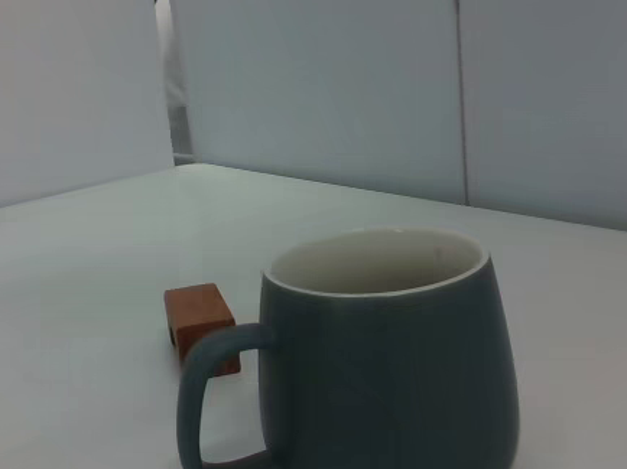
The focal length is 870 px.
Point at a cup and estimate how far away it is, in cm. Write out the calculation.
Position in the image: (380, 334)
Endpoints: (181, 380), (515, 380)
Size in the image = 515 − 181 = 334 px
Physical size ≈ 11.3 cm
Distance = focal length × physical size / size in the image = 870 × 11.3 / 334 = 29.4 cm
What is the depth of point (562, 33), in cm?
59.0
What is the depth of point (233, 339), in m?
0.292
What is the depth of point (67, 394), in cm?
43.7
